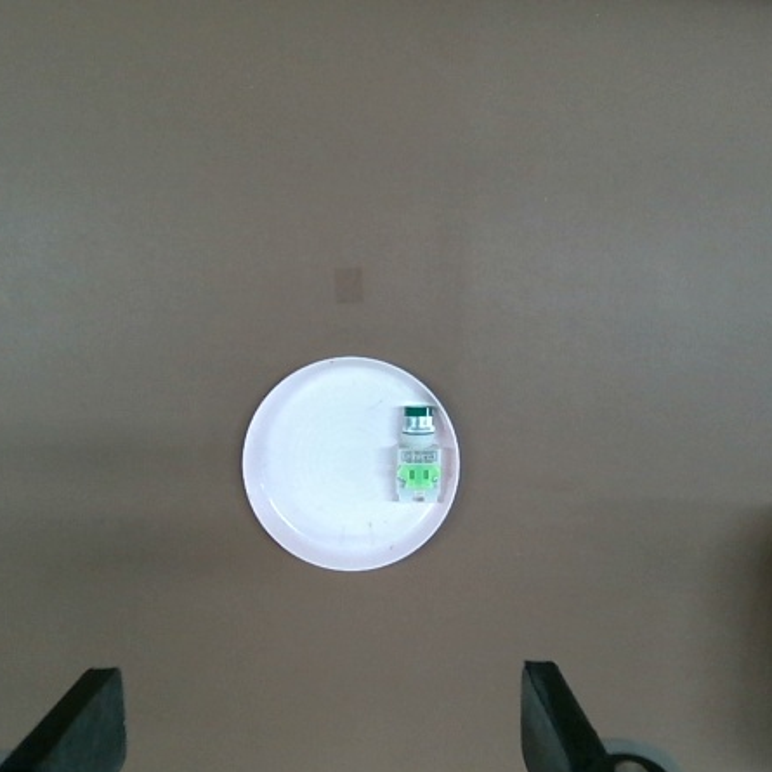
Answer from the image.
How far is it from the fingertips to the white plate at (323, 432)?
0.425 m
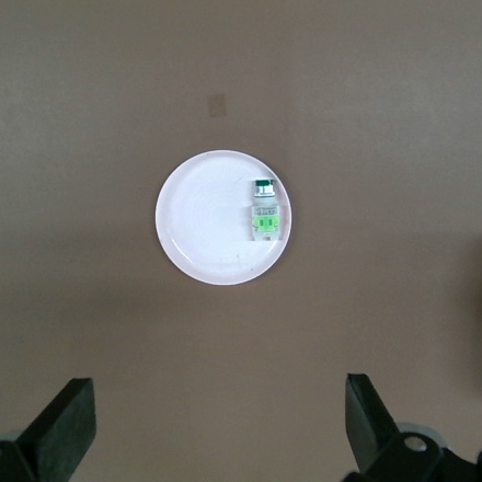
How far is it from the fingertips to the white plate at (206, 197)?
0.437 m
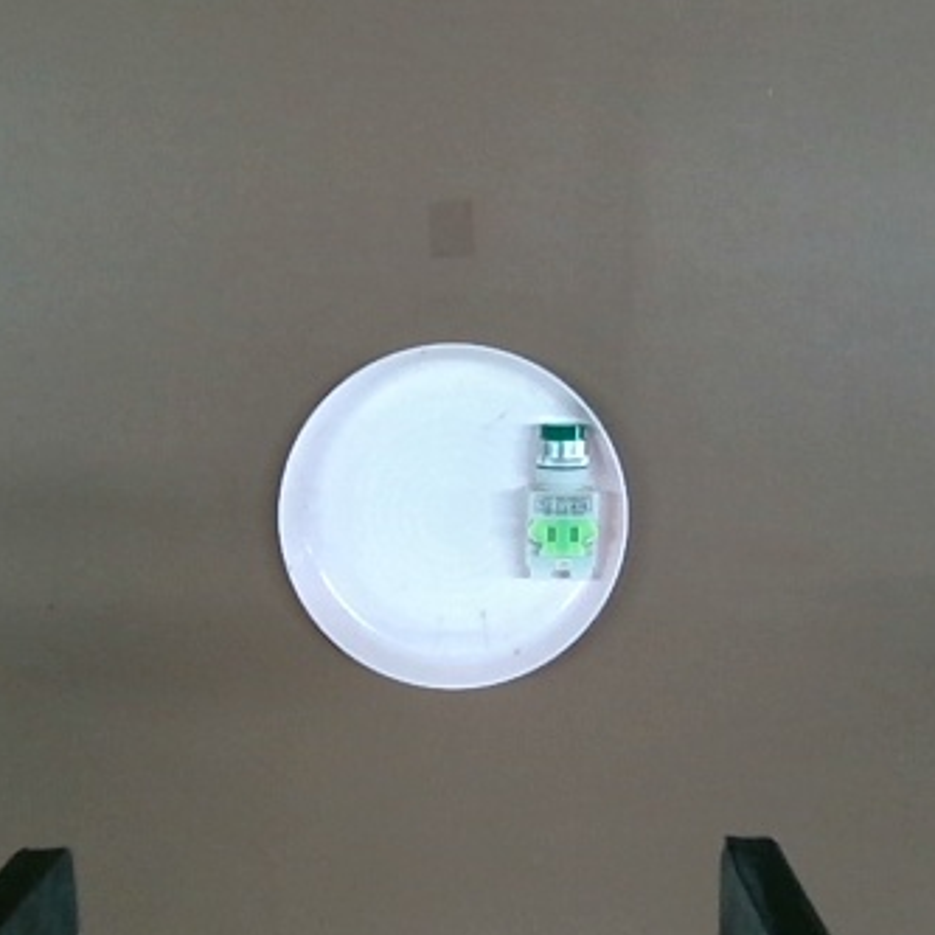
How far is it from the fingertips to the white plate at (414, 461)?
0.427 m
